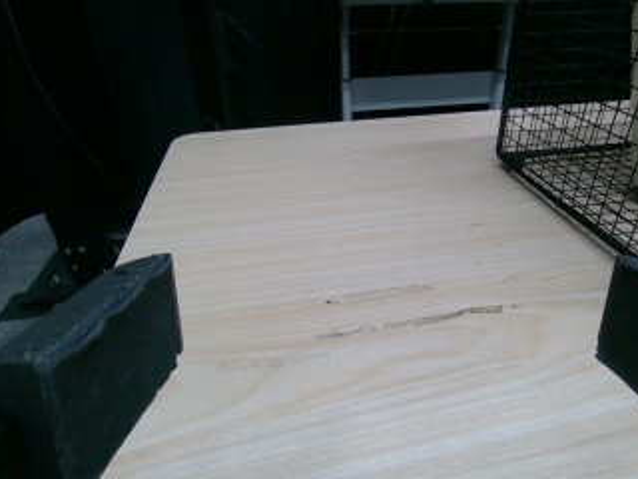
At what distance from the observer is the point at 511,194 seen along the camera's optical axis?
328 millimetres

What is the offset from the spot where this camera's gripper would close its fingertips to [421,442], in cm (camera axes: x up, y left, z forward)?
(-6.9, -2.1, 4.9)

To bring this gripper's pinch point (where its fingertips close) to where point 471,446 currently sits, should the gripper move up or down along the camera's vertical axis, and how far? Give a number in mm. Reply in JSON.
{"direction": "down", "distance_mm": 70}

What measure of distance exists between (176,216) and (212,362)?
0.163 meters

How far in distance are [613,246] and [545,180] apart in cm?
9.6

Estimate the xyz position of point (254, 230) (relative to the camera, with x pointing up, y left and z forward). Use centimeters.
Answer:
(0.6, 4.6, 31.3)

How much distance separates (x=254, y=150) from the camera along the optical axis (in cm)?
45.4

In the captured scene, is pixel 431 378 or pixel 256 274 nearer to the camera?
pixel 431 378

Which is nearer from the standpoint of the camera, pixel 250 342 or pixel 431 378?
pixel 431 378

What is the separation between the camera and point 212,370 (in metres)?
0.203

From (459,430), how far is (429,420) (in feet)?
0.039

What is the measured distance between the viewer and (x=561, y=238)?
0.271 metres

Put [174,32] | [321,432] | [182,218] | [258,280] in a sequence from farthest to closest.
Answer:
[174,32]
[182,218]
[258,280]
[321,432]

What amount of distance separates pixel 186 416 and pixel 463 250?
0.600 ft

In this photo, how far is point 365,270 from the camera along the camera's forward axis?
0.851 feet

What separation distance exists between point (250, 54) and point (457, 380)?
1.443 metres

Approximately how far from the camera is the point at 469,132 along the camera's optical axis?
45.9cm

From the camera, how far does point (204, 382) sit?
19.7 cm

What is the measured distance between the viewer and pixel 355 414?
6.91 inches

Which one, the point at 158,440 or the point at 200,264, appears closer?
the point at 158,440

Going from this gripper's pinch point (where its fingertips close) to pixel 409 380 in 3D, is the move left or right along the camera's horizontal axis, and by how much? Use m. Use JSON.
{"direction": "right", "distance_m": 0.022}

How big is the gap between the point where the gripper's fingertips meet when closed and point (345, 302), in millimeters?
126

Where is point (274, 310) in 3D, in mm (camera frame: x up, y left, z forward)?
(-38, 24, 236)

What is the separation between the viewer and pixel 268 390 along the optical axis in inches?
7.47

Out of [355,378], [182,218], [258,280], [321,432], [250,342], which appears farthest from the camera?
[182,218]

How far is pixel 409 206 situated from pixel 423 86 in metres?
1.220

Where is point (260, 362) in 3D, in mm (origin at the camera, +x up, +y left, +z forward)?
(-57, 27, 205)
